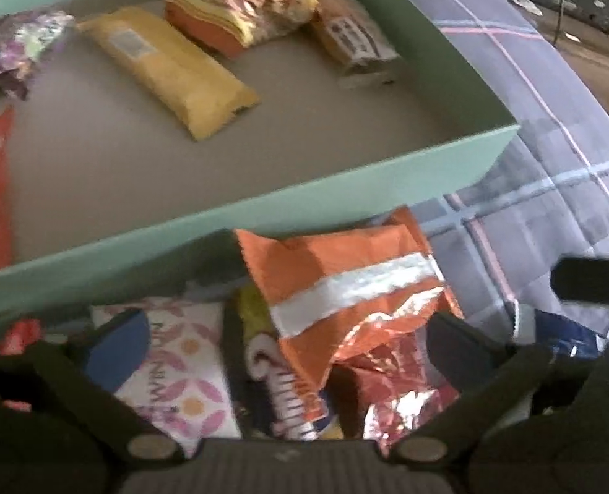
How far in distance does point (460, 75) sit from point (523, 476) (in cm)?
25.8

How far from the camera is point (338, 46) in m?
0.284

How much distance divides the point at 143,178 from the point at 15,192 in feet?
0.240

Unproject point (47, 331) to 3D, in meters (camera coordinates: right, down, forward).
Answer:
(-0.117, 0.042, 0.186)

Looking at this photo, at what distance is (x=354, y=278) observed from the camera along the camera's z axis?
0.601 feet

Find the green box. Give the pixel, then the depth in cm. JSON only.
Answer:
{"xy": [170, 232], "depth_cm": 16.8}

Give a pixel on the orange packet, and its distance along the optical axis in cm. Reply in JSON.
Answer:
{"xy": [344, 282], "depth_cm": 18.1}

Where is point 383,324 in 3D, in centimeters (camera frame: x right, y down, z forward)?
(3.2, 3.2, 18.4)

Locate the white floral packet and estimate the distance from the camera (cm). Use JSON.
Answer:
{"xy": [181, 381], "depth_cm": 16.9}

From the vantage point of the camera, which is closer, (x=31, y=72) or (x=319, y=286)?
(x=319, y=286)

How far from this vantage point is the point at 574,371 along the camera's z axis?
81 millimetres

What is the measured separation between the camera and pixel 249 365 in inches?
7.42

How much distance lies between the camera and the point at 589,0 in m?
0.769

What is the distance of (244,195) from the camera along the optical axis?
24.1 cm

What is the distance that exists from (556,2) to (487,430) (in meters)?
1.057

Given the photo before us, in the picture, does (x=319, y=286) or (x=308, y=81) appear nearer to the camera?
(x=319, y=286)

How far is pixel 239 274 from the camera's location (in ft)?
0.721

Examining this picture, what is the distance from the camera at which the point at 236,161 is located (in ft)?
0.818

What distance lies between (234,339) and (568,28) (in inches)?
39.33

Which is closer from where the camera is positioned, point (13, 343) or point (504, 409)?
point (504, 409)
